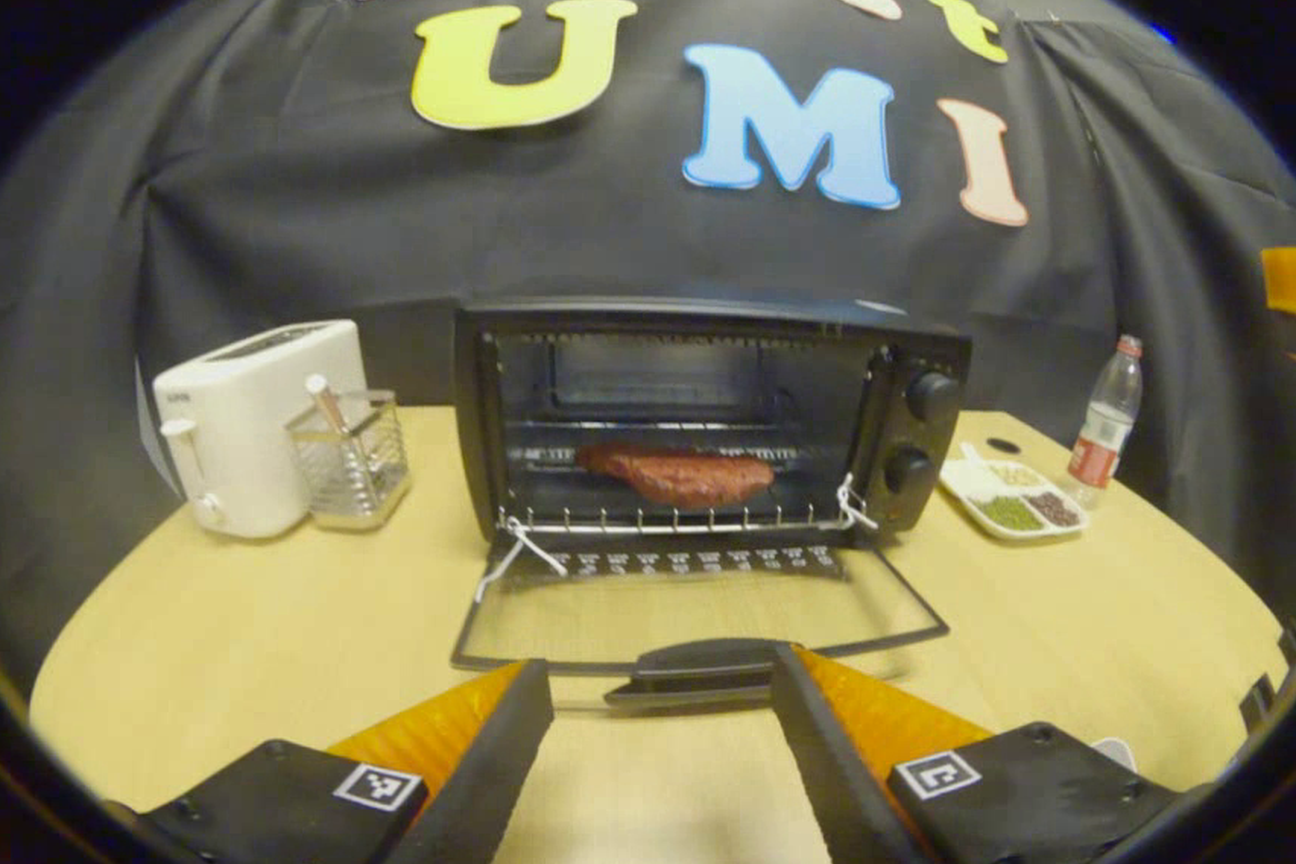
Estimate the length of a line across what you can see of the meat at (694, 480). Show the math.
Physical span ~ 13.5 cm
Edges: (588, 471), (767, 487)
Apparent span = sqrt((767 - 588)**2 + (487 - 471)**2) = 180 px
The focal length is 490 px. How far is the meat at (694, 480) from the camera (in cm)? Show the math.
Depth = focal length * physical span / apparent span = 490 * 13.5 / 180 = 36.8 cm
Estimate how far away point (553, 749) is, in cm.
21.2
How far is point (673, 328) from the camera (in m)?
0.283
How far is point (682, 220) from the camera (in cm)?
62.4
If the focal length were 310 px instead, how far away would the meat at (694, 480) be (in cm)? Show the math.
Depth = focal length * physical span / apparent span = 310 * 13.5 / 180 = 23.2 cm
